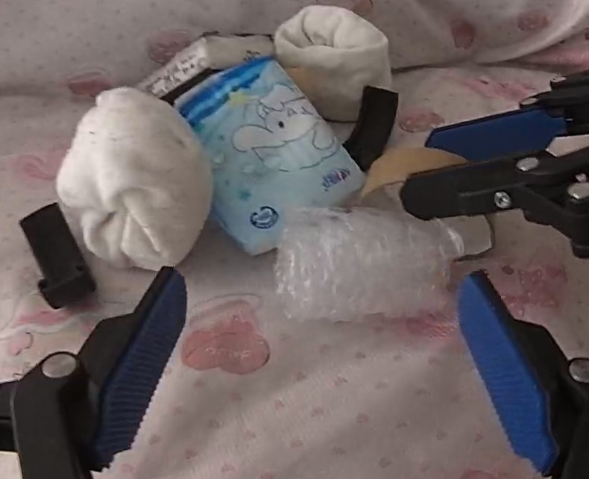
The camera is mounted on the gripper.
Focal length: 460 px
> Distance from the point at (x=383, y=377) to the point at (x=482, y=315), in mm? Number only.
57
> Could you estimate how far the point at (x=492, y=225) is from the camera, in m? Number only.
0.191
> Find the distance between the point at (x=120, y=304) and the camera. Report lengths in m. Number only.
0.169
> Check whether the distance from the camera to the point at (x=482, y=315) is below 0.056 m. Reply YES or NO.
NO
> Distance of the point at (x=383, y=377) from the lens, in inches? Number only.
5.9
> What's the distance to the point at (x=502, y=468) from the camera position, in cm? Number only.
12.7
